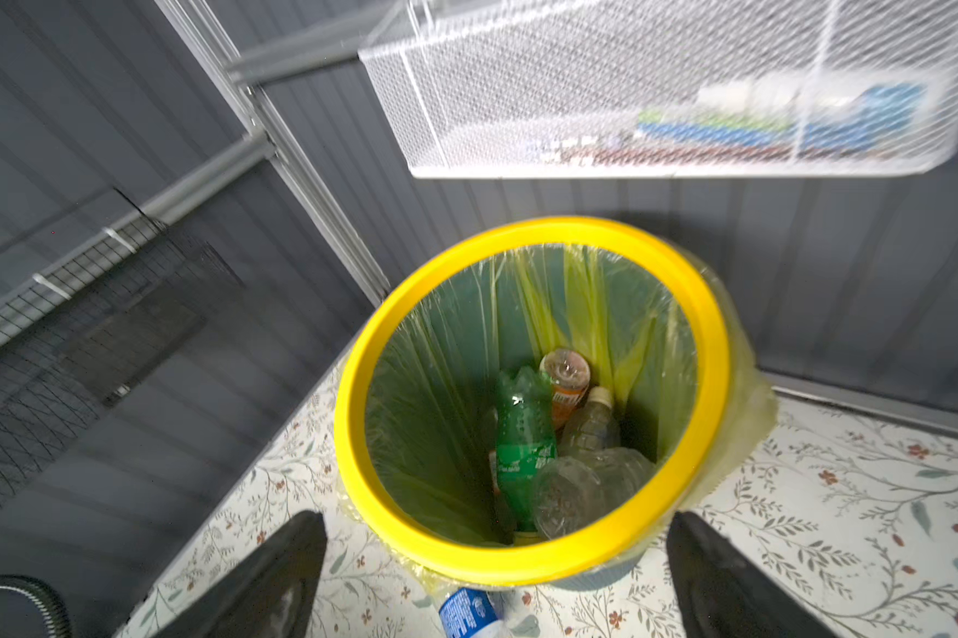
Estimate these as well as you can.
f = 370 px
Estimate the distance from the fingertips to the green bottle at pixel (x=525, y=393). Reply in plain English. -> Right now, the green bottle at pixel (x=525, y=393) is 277 mm from the gripper tips.
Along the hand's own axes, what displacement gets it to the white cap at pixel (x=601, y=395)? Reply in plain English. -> In the end effector's own frame, reaching the white cap at pixel (x=601, y=395) takes a move of 125 mm to the right, 176 mm down and 281 mm forward.
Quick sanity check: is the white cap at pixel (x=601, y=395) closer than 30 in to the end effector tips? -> Yes.
